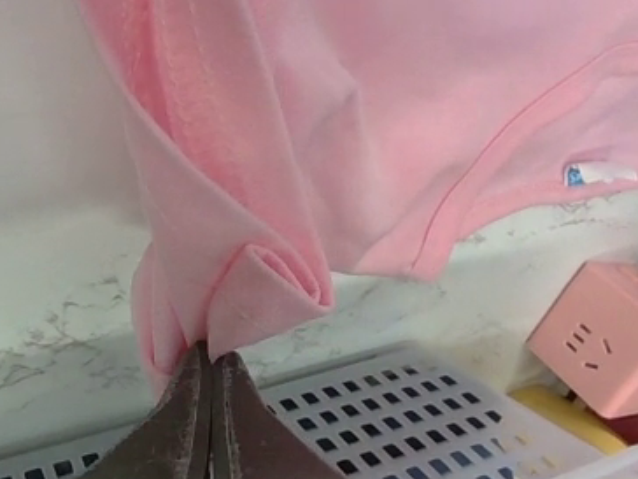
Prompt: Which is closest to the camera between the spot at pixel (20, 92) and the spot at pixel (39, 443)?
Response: The spot at pixel (20, 92)

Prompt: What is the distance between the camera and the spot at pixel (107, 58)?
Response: 16.6 centimeters

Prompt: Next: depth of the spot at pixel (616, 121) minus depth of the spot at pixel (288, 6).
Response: 11.2 centimeters

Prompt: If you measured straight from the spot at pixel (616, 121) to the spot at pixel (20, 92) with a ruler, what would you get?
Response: 24.0 centimeters

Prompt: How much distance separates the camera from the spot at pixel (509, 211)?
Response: 30.5 centimeters

